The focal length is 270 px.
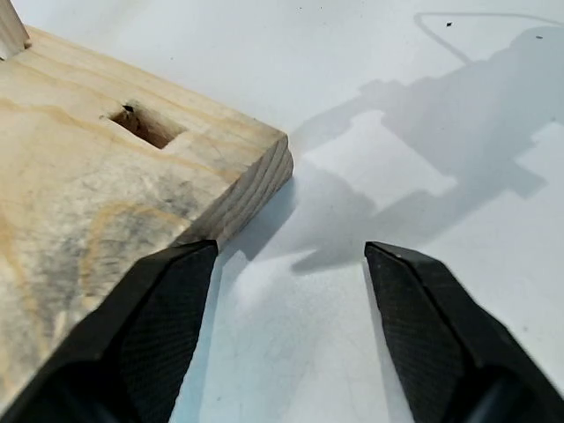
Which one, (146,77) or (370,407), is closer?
(370,407)

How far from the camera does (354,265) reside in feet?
0.35

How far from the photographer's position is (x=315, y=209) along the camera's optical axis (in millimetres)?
120

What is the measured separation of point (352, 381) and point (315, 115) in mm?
125

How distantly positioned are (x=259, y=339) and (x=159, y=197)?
62 mm

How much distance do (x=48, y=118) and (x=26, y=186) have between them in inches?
1.53

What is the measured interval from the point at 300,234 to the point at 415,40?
0.494 ft

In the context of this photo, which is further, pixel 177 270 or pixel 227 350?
pixel 227 350

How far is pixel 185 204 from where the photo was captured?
3.65 inches

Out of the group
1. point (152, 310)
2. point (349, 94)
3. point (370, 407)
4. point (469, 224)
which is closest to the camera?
point (152, 310)

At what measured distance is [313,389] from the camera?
3.43 inches

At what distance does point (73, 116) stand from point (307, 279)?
0.12 m

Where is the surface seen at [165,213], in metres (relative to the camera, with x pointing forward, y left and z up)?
(0.091, 0.042, 0.006)

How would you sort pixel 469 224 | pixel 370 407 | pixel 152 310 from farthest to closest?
pixel 469 224
pixel 370 407
pixel 152 310

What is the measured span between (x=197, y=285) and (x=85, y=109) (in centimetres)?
10.2

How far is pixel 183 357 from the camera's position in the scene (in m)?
0.07

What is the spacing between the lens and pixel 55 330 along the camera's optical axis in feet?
0.24

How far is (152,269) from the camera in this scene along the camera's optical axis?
67 millimetres

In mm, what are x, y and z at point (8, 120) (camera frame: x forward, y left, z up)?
(117, 126, 50)

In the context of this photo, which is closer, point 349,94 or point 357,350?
point 357,350

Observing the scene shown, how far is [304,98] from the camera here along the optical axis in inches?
5.96

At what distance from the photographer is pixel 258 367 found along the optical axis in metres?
0.09

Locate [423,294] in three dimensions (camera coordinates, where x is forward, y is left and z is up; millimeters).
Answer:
(63, -32, -15)
